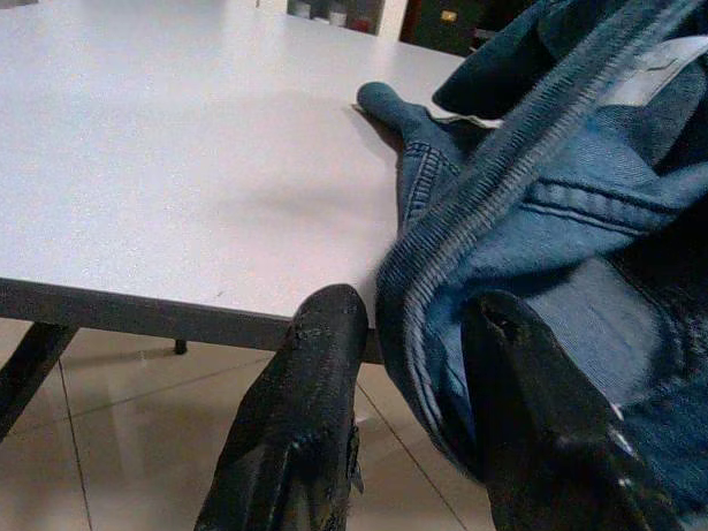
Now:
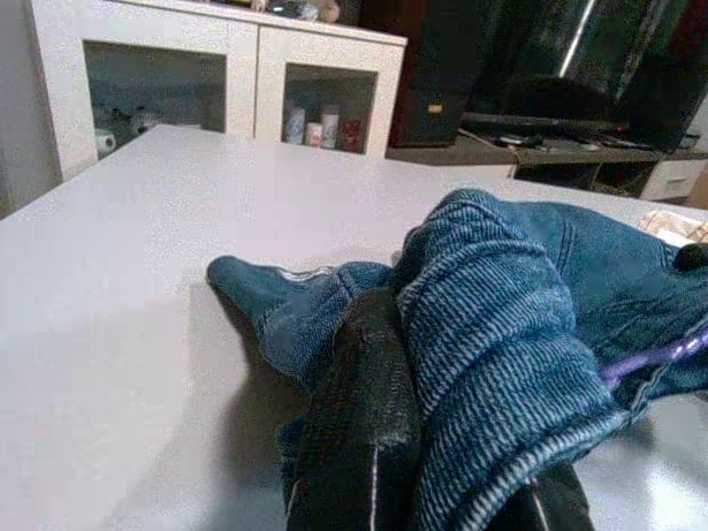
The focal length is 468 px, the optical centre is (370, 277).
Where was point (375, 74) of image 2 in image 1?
out of view
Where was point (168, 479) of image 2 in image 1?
[188, 204]
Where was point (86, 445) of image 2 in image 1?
[94, 170]
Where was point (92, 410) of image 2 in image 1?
[98, 148]
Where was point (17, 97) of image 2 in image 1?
out of view
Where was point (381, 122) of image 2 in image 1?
[392, 17]
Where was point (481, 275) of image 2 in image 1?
moved
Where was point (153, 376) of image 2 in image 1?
[165, 135]
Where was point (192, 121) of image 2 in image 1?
out of view
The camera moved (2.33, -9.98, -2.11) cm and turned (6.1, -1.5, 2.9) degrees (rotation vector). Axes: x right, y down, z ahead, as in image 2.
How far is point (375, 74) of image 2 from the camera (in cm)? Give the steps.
Match in image 1: out of view, so can't triangulate
Depth ~ 103.3 cm
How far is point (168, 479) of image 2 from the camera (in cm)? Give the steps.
Match in image 1: (188, 204)
Lens distortion: small
Corrected for the turn = (188, 204) rotated by (-6.1, 1.5, -2.9) degrees = (202, 264)
Disparity in y = 264 - 479 = -215 px
Pixels from centre = 264 - 277 = -13 px
Depth = (focal length * move down - pixels from centre * move ahead) / disparity = (468 * (-9.98) - (-13) * (-2.11)) / (-215) = (-4670.64 - 27.43) / (-215) = -4698.07 / (-215) = 21.9 cm
